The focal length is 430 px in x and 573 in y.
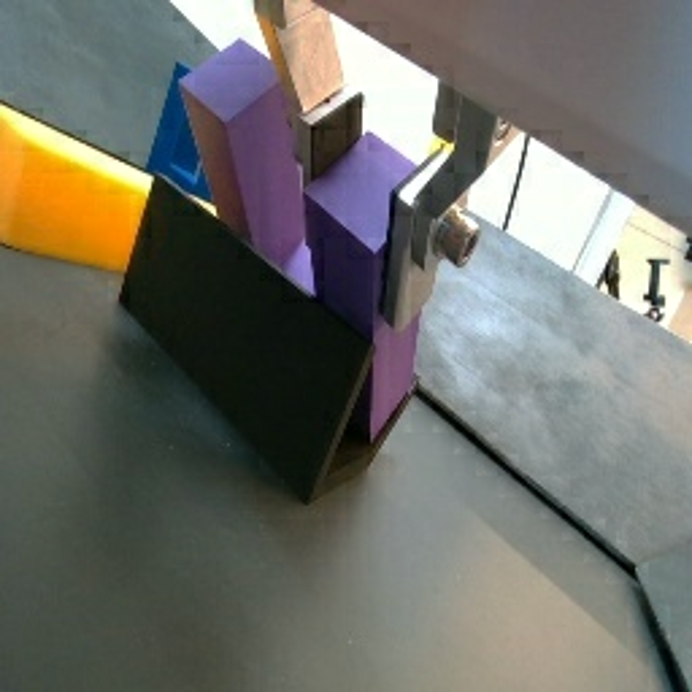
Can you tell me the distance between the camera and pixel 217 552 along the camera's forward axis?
4.36 inches

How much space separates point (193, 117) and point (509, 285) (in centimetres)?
34.4

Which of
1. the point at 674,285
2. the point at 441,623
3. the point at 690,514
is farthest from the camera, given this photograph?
the point at 674,285

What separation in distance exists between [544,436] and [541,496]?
0.121 feet

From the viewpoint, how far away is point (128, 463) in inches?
4.67

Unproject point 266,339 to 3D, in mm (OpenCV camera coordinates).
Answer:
(-27, -3, 160)

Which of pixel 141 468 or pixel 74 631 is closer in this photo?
pixel 74 631

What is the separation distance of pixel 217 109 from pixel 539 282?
366mm

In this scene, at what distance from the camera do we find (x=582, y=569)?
0.253 metres

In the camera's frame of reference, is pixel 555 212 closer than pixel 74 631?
No

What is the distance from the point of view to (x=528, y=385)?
1.206 ft

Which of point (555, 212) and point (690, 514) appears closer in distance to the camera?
point (690, 514)

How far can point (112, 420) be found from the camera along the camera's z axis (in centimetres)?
12.9

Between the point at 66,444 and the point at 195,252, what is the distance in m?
0.082

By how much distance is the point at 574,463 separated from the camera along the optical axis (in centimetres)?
33.3

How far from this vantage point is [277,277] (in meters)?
0.158

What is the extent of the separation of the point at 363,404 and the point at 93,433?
0.103m

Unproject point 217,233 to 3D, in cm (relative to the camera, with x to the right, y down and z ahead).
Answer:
(-4.9, -3.5, 17.1)

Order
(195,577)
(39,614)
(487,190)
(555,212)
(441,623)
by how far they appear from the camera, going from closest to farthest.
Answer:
(39,614) → (195,577) → (441,623) → (555,212) → (487,190)

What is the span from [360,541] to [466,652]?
1.67 inches

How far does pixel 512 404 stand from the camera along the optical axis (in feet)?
1.179

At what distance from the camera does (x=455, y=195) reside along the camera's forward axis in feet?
0.348

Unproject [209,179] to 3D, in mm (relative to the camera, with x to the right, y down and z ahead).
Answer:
(-56, -55, 184)
